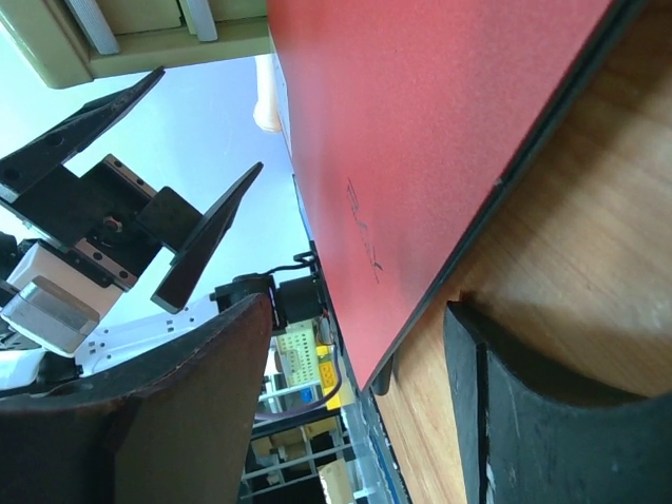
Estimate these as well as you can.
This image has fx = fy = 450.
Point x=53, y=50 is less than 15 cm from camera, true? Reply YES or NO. NO
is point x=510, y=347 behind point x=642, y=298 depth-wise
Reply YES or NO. YES
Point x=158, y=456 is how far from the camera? In camera coordinates, point x=158, y=456 has a depth of 8 cm.
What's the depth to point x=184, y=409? The distance between the camera and point x=184, y=409 comes out to 9 cm.
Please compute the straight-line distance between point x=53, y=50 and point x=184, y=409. Point x=53, y=50 and point x=184, y=409 sit about 29 cm from each other.
